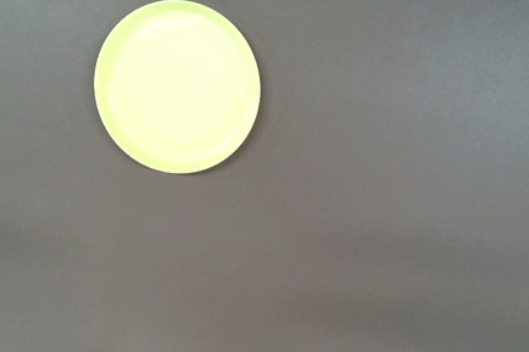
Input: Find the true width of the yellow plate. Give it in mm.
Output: 187 millimeters.
